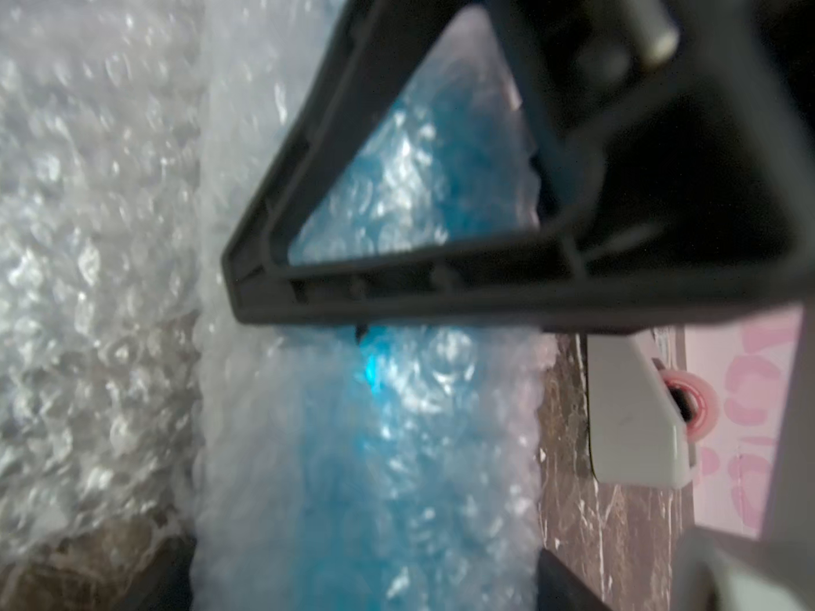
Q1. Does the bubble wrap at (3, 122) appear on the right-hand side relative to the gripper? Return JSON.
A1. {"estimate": false}

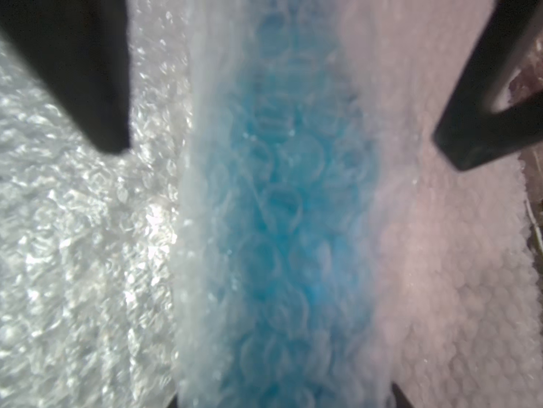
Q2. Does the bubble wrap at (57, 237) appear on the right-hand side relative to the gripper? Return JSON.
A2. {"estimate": false}

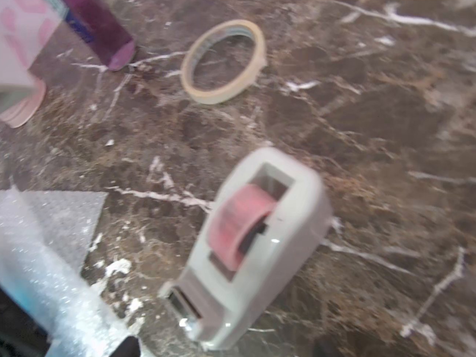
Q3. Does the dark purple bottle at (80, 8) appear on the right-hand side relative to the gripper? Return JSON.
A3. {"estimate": false}

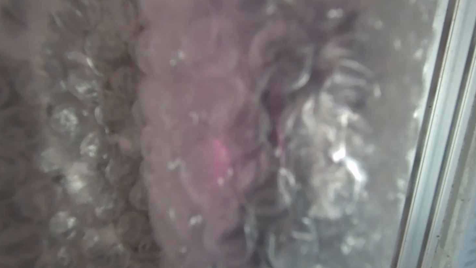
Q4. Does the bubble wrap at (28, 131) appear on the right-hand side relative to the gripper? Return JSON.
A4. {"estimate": false}

